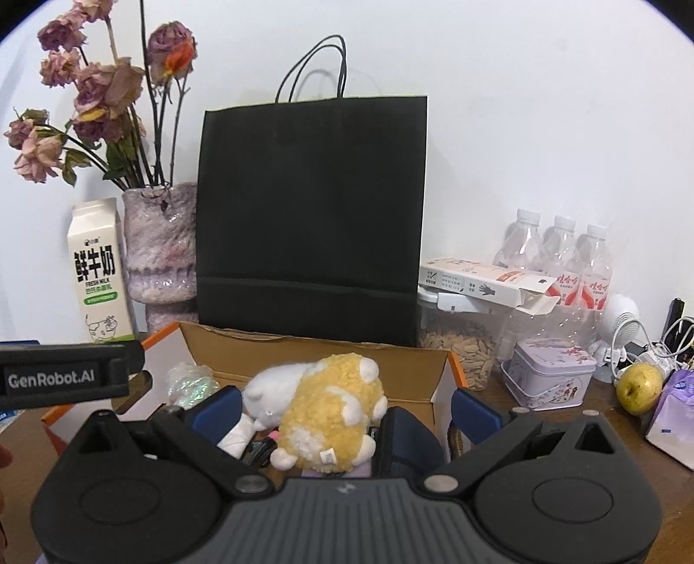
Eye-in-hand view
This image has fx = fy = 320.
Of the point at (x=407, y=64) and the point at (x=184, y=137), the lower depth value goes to the point at (x=407, y=64).
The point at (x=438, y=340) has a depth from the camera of 14.1 in.
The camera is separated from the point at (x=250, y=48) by 13.6 in.
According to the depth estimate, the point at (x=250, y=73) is 14.2 in from the camera.
